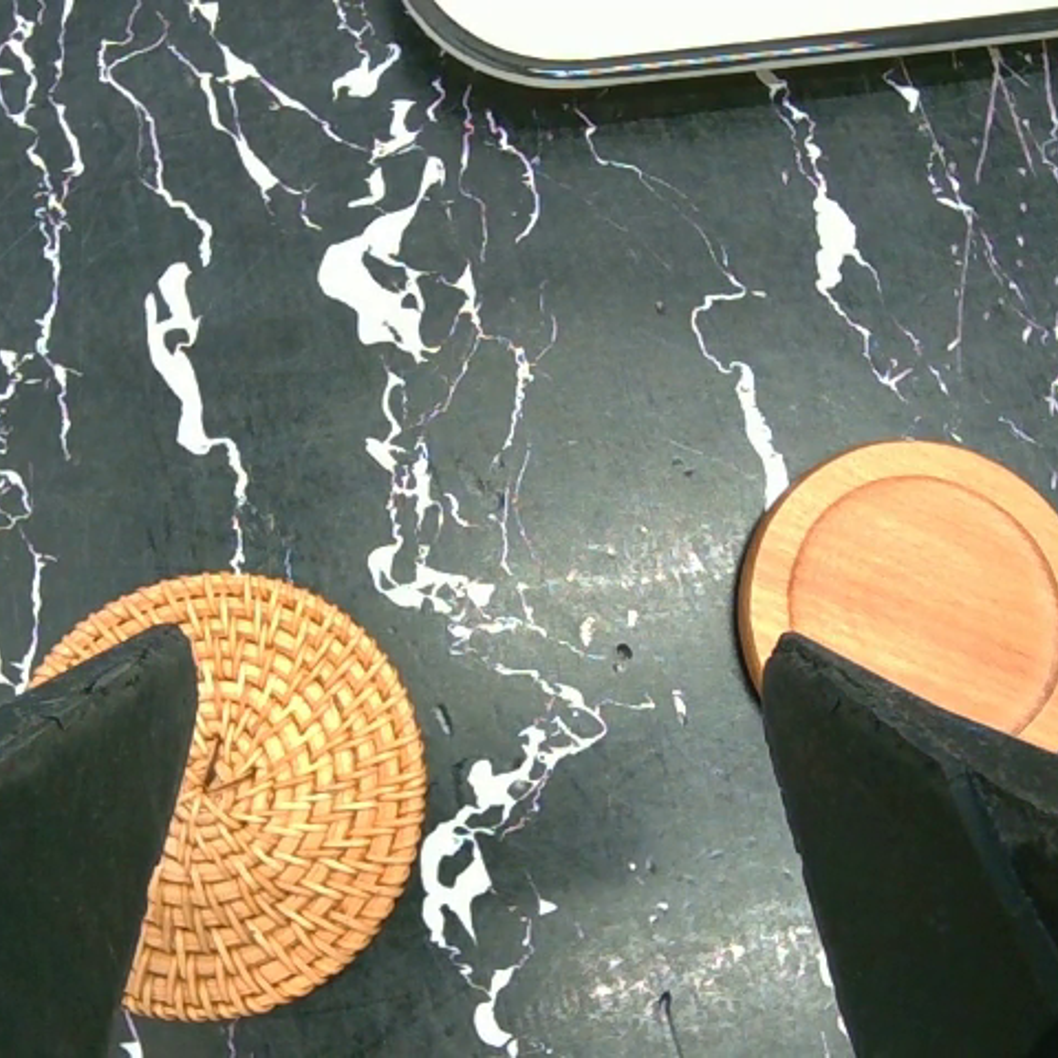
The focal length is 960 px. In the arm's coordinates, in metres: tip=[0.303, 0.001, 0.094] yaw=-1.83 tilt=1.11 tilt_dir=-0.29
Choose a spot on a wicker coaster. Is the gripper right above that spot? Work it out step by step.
Wicker coaster: at (292, 843)
Spot straight below the gripper: (460, 690)
Error right in the image ~ -0.037 m
Error up in the image ~ -0.035 m
Image right, in the arm's axes = (cos(yaw), sin(yaw)) = (cos(-1.83), sin(-1.83)) = (-0.256, -0.967)
Image up, in the arm's axes = (-sin(yaw), cos(yaw)) = (0.967, -0.256)
Move = error right * image right + error up * image up = -0.037 * (-0.256, -0.967) + (-0.035) * (0.967, -0.256) = (-0.024, 0.045) m
Target = tip + move = (0.303, 0.001) + (-0.024, 0.045) = (0.279, 0.046) m
Length of the move = sqrt((-0.024)**2 + 0.045**2) = 0.051 m
Lined up (within 0.02 m)? 0.051 >= 0.02, so no
